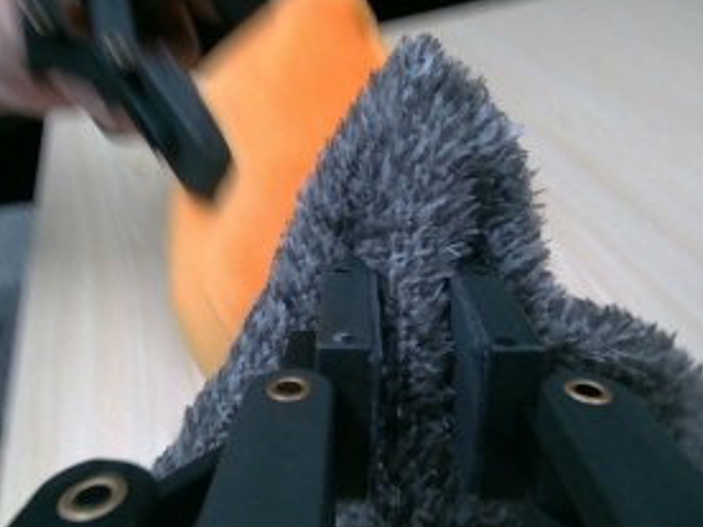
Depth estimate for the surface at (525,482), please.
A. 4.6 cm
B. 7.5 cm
B.
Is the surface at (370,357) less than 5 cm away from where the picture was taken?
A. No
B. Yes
A.
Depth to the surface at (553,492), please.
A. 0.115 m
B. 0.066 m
B.
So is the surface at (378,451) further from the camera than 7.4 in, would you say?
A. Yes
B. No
B.
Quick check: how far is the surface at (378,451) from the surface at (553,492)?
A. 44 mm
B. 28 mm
B.
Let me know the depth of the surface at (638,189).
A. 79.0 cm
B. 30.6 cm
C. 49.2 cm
B.
